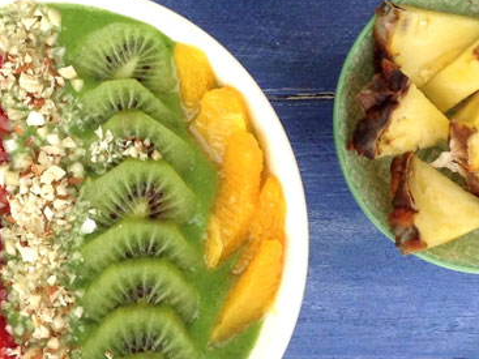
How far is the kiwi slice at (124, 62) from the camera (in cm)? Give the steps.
Opposite edges: (72, 59), (176, 77)
True size ≈ 3.9 cm
Apparent size = √((176 − 72)² + (77 − 59)²) = 106 px
Focal length ≈ 1410 px
Distance = focal length × true size ÷ apparent size = 1410 × 3.9 ÷ 106 = 51.9 cm
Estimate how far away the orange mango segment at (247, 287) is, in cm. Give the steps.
Opposite edges: (280, 240), (217, 341)
True size ≈ 4.3 cm
Apparent size = √((280 − 217)² + (341 − 240)²) = 119 px
Distance = focal length × true size ÷ apparent size = 1410 × 4.3 ÷ 119 = 50.9 cm
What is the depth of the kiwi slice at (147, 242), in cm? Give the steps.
Opposite edges: (81, 254), (199, 253)
True size ≈ 4.2 cm
Apparent size = √((199 − 81)² + (254 − 253)²) = 118 px
Distance = focal length × true size ÷ apparent size = 1410 × 4.2 ÷ 118 = 50.2 cm
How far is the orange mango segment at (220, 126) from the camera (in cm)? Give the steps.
Opposite edges: (240, 95), (199, 142)
True size ≈ 2.3 cm
Apparent size = √((240 − 199)² + (142 − 95)²) = 62 px
Distance = focal length × true size ÷ apparent size = 1410 × 2.3 ÷ 62 = 52.3 cm
